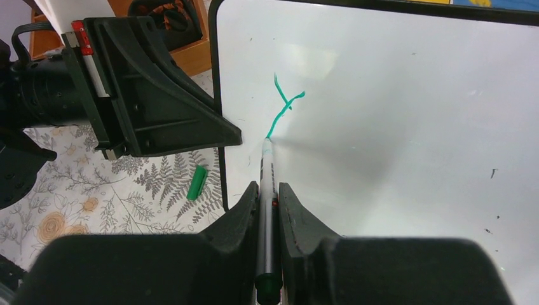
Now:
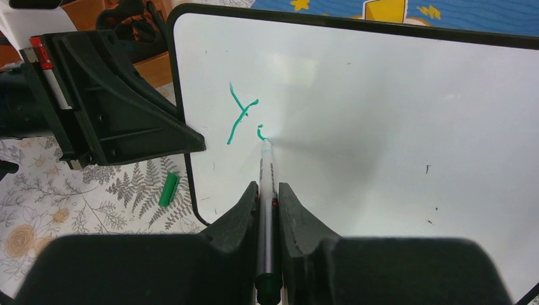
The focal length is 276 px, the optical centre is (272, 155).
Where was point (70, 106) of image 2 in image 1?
[107, 94]
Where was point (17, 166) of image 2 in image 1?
[55, 154]
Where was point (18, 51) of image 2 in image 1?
[60, 35]
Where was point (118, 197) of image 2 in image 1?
[146, 189]
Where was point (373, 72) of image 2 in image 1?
[439, 63]
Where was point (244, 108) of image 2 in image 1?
[288, 101]
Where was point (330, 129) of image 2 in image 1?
[382, 126]
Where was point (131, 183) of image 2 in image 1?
[159, 175]
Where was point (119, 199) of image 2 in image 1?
[147, 190]
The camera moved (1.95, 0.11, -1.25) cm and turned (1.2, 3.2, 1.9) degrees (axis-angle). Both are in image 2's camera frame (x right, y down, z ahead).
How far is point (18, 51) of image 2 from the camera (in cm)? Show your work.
Match in image 1: (60, 35)
Lens distortion: small
With the camera's turn undone = (60, 35) rotated by (-1.2, -3.2, -1.9) degrees = (32, 44)
Shift in x = 32 − 18 = 14 px
Pixels from centre = 32 − 272 = -240 px
Depth = (focal length × move right − pixels from centre × move ahead) / shift = (276 × 1.95 − (-240) × (-1.25)) / 14 = (538.2 − 300) / 14 = 238.2 / 14 = 17.0 cm
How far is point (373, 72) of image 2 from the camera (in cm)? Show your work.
Match in image 1: (439, 63)
Lens distortion: small
With the camera's turn undone = (439, 63) rotated by (-1.2, -3.2, -1.9) degrees = (415, 67)
Shift in x = 415 − 373 = 42 px
Pixels from centre = 415 − 272 = 143 px
Depth = (focal length × move right − pixels from centre × move ahead) / shift = (276 × 1.95 − 143 × (-1.25)) / 42 = (538.2 − (-178.75)) / 42 = 716.95 / 42 = 17.1 cm
